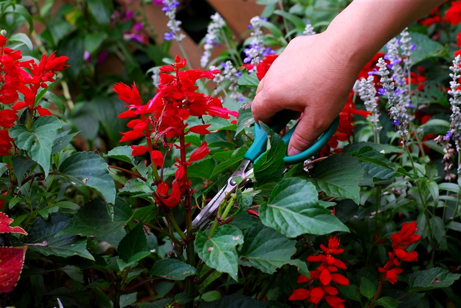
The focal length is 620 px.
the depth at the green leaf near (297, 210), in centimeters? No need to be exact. 54
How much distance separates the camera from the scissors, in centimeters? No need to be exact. 62
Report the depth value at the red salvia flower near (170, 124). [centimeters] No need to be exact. 56
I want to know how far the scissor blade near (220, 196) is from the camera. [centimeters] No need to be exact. 61
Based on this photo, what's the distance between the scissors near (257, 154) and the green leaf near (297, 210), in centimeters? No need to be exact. 10
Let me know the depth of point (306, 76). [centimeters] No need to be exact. 58
